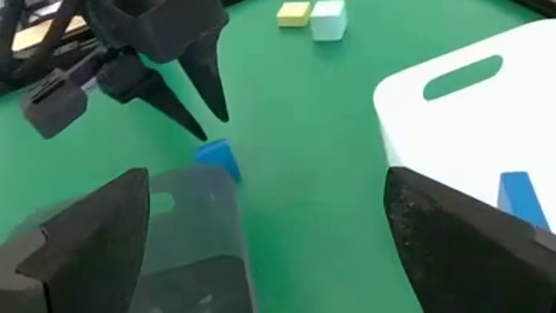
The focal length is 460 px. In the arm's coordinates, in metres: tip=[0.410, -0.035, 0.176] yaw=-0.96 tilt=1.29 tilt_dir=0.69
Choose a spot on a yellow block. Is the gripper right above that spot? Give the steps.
Yellow block: at (293, 17)
Where the gripper would land: below the image
Gap right in the image ≈ 0.026 m
Gap up in the image ≈ 0.375 m
Image right, in the arm's axes = (cos(yaw), sin(yaw)) = (cos(-0.96), sin(-0.96)) = (0.574, -0.819)
Image up, in the arm's axes = (-sin(yaw), cos(yaw)) = (0.819, 0.574)
Move = gap right × image right + gap up × image up = 0.026 × (0.574, -0.819) + 0.375 × (0.819, 0.574) = (0.322, 0.194) m
New position = tip + move = (0.410, -0.035) + (0.322, 0.194) = (0.732, 0.159) m
Distance to move = √(0.322² + 0.194²) = 0.376 m
Lined up (within 0.02 m)? 0.376 ≥ 0.02, so no
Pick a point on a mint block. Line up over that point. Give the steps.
Mint block: at (330, 19)
Where the gripper would land: below the image
Gap right in the image ≈ 0.059 m
Gap up in the image ≈ 0.334 m
Image right, in the arm's axes = (cos(yaw), sin(yaw)) = (cos(-0.96), sin(-0.96)) = (0.574, -0.819)
Image up, in the arm's axes = (-sin(yaw), cos(yaw)) = (0.819, 0.574)
Move = gap right × image right + gap up × image up = 0.059 × (0.574, -0.819) + 0.334 × (0.819, 0.574) = (0.307, 0.143) m
New position = tip + move = (0.410, -0.035) + (0.307, 0.143) = (0.717, 0.108) m
Distance to move = √(0.307² + 0.143²) = 0.339 m
Lined up already (within 0.02 m)? 0.339 ≥ 0.02, so no
